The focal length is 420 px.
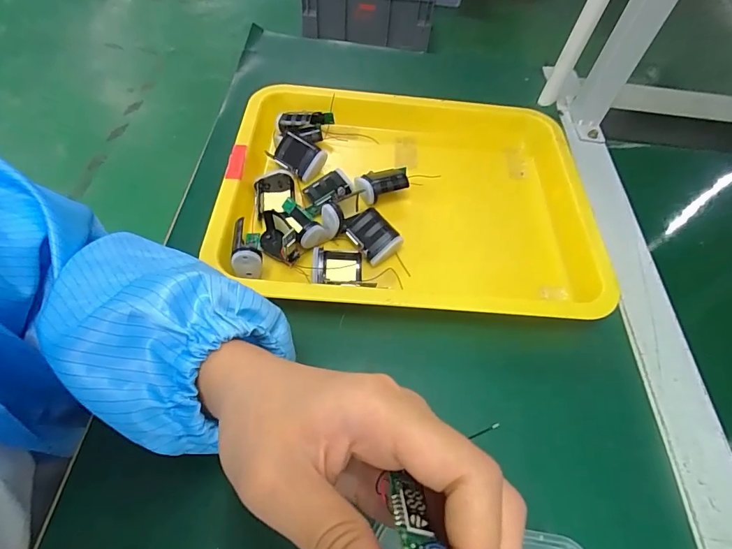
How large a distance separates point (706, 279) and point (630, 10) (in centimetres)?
61.7

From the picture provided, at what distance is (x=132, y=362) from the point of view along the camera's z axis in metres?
0.198

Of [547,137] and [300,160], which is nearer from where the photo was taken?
[300,160]

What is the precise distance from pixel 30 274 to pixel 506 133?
0.439 meters

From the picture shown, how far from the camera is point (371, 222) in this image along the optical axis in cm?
35.6

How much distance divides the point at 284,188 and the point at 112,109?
1.775 m

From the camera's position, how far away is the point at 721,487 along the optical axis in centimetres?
28.1

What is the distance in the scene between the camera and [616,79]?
46.8cm

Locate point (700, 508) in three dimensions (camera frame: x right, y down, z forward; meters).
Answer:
(0.220, 0.154, 0.274)

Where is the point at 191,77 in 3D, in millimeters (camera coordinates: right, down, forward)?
(-740, -835, 1763)

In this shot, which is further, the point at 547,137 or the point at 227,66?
the point at 227,66

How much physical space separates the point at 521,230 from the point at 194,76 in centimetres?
179.8

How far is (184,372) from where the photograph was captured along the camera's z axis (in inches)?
7.44

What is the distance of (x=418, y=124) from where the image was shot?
46.0 cm

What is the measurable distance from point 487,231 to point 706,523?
0.269 meters

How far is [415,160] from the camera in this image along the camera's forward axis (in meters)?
0.440

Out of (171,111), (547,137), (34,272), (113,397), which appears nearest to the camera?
(113,397)

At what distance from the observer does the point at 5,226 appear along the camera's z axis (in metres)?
0.238

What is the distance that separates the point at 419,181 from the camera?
40.7 centimetres

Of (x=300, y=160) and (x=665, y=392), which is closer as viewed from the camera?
(x=665, y=392)

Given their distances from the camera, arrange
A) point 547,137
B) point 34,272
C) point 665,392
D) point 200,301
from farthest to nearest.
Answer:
point 547,137, point 665,392, point 34,272, point 200,301

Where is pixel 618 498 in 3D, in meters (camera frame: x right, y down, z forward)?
(0.167, 0.148, 0.275)

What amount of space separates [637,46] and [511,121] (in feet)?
0.481
